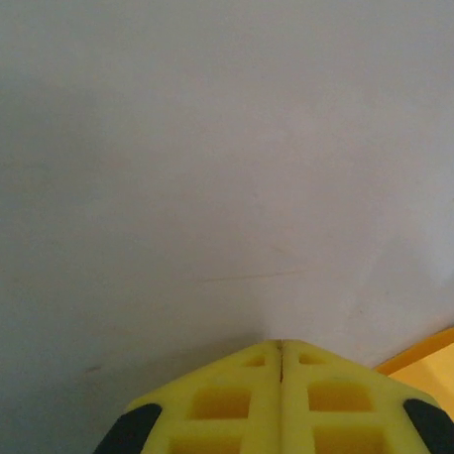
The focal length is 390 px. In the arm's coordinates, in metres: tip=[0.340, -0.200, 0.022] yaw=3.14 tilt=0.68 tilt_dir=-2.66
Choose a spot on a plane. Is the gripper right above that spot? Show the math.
Plane: at (444, 370)
Going straight down, the gripper lands at: (270, 352)
Offset right in the image ≈ 0.069 m
Offset up in the image ≈ -0.027 m
Image right, in the arm's axes = (cos(yaw), sin(yaw)) = (cos(3.14), sin(3.14)) = (-1.000, 0.002)
Image up, in the arm's axes = (-sin(yaw), cos(yaw)) = (-0.002, -1.000)
Move = offset right × image right + offset up × image up = 0.069 × (-1.000, 0.002) + (-0.027) × (-0.002, -1.000) = (-0.069, 0.027) m
New position = tip + move = (0.340, -0.200) + (-0.069, 0.027) = (0.271, -0.173) m
Length of the move = √((-0.069)² + 0.027²) = 0.074 m
Lined up (within 0.02 m)? 0.074 ≥ 0.02, so no
